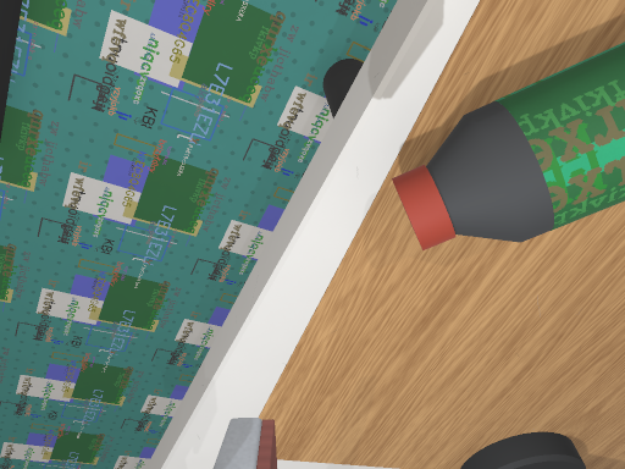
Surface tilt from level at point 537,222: 12 deg
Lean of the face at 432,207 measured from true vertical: 53 deg
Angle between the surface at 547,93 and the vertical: 2 deg
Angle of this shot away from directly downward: 40 deg
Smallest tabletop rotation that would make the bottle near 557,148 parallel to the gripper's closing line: 23 deg
